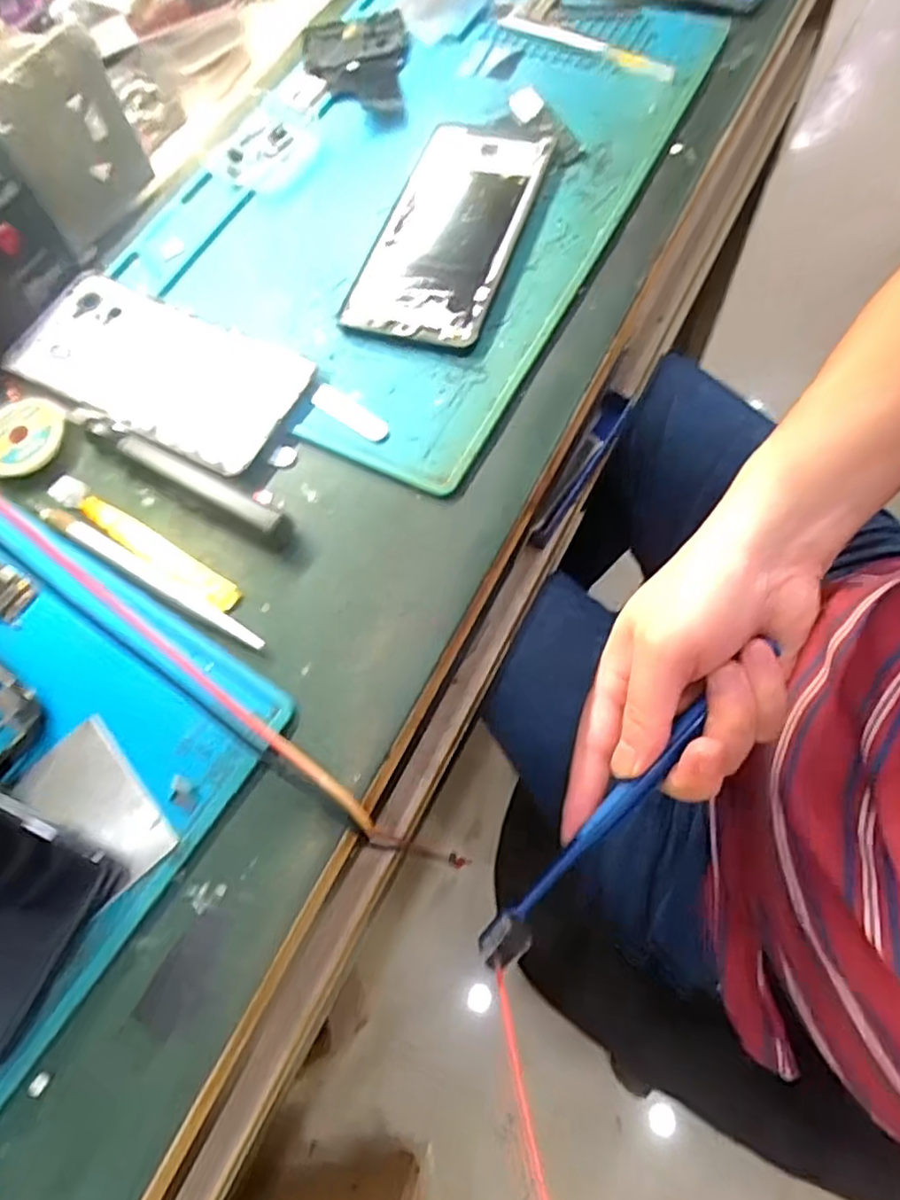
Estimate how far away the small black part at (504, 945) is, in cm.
29.1
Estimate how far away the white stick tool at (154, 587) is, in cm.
29.4
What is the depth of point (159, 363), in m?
0.334
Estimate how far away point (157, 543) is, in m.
0.301
